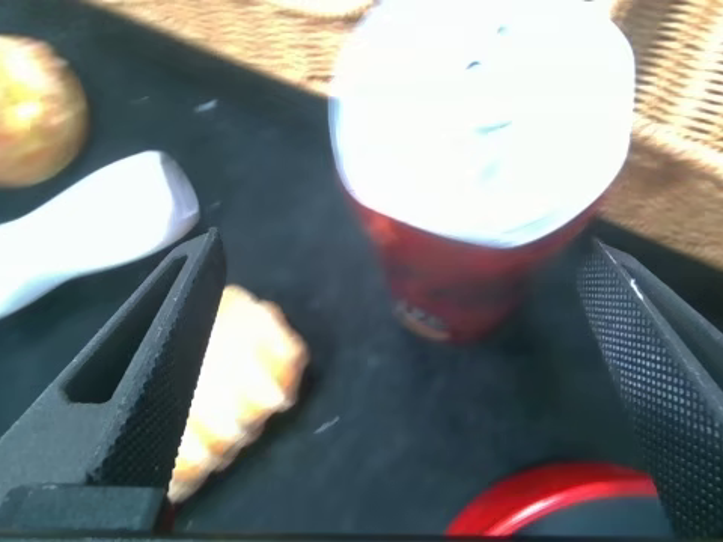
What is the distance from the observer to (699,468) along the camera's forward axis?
0.078 meters

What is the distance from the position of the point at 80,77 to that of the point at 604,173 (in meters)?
0.306

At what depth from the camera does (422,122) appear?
0.087 m

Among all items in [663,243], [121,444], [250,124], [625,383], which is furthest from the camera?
[250,124]

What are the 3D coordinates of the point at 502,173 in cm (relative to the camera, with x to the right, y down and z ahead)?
(2.4, -1.6, 8.3)

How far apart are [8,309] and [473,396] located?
0.722 feet

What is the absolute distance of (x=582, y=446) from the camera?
19.9cm

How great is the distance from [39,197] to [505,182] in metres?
0.276

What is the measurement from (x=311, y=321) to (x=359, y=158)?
5.85 inches

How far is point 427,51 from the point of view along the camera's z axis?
0.089 m

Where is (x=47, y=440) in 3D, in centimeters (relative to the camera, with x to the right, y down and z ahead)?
(-4.6, 2.5, 7.2)

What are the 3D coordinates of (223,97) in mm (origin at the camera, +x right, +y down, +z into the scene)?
(-75, -94, 266)

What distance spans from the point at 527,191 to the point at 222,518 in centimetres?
20.1

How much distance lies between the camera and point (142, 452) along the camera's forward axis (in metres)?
0.081

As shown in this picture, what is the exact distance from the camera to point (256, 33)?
8.98 inches

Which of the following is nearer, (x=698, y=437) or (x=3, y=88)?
(x=698, y=437)

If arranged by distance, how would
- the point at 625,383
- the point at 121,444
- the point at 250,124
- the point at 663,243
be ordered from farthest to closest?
the point at 250,124 → the point at 663,243 → the point at 625,383 → the point at 121,444

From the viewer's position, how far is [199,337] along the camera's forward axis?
0.110 metres

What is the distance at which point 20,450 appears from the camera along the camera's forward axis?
0.229 feet

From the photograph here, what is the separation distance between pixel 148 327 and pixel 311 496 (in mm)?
144

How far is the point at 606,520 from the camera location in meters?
0.140

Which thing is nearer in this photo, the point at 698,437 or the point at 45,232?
the point at 698,437
